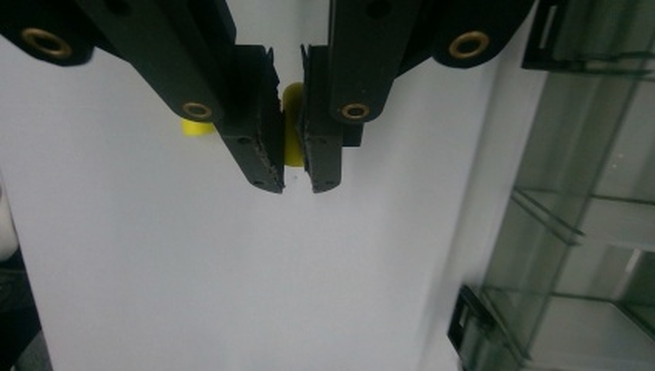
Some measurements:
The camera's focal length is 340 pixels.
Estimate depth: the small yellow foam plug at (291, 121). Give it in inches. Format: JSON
{"result_in": 3.6}
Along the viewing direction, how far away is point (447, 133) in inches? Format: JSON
{"result_in": 5.3}
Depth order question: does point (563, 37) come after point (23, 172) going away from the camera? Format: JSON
{"result": false}
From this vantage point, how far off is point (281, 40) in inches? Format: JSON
{"result_in": 4.9}
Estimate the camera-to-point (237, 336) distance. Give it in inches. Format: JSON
{"result_in": 6.8}
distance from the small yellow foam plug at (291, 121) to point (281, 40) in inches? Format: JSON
{"result_in": 1.9}
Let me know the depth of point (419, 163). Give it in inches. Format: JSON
{"result_in": 5.5}
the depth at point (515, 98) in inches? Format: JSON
{"result_in": 5.0}
